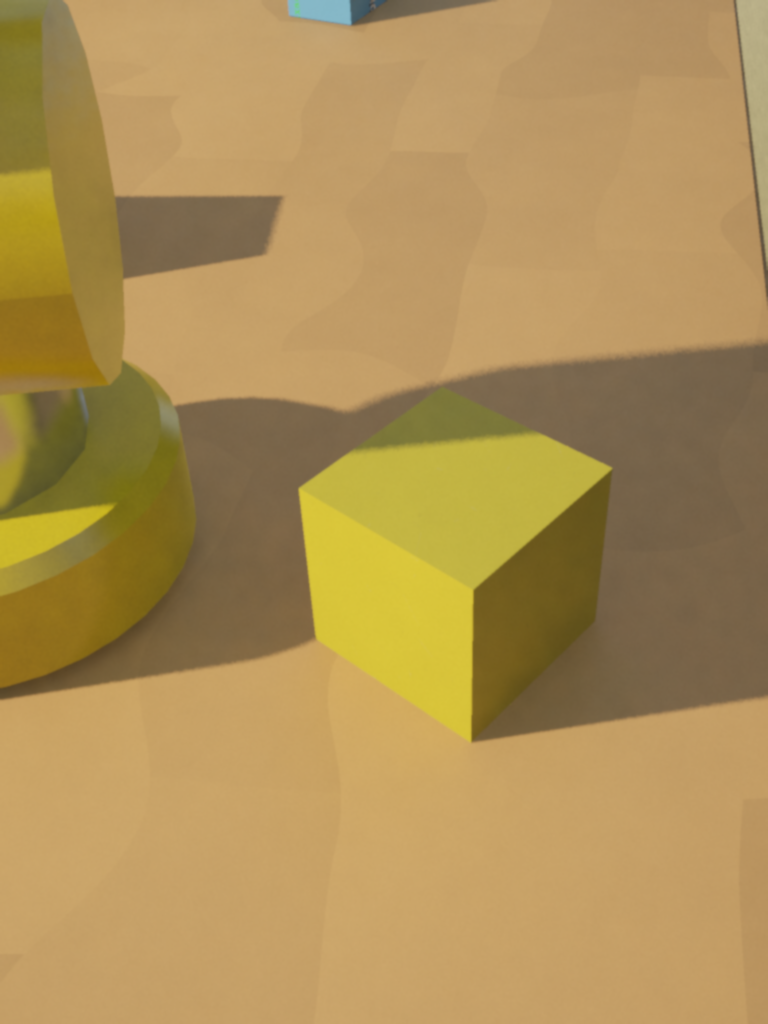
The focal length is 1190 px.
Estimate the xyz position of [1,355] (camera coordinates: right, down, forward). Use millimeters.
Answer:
(-74, -30, 229)

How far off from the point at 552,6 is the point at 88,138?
0.408 m

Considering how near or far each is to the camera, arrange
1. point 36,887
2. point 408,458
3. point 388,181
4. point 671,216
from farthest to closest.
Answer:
point 388,181 → point 671,216 → point 408,458 → point 36,887

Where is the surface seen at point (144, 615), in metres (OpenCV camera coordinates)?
(-0.057, 0.025, 0.284)

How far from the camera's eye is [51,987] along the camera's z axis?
8.63 inches

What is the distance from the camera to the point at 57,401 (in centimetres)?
26.7

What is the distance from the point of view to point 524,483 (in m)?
0.248

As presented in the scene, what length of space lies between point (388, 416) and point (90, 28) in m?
0.362

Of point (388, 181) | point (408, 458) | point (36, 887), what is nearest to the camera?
point (36, 887)

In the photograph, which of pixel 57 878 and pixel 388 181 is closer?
pixel 57 878

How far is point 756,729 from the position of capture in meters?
0.257

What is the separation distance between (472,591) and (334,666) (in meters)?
0.060

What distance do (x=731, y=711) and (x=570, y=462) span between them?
0.066 metres

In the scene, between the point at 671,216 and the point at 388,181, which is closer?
the point at 671,216

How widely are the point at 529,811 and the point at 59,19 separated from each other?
18.4 cm

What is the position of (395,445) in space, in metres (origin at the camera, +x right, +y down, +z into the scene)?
(0.003, -0.015, 0.260)

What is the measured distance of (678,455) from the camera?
0.327m

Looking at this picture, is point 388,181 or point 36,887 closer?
point 36,887

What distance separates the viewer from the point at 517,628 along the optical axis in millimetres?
249

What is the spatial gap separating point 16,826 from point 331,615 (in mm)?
80

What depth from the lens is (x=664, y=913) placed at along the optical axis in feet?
0.739

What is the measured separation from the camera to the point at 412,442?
260mm

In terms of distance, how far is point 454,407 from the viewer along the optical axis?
269 mm
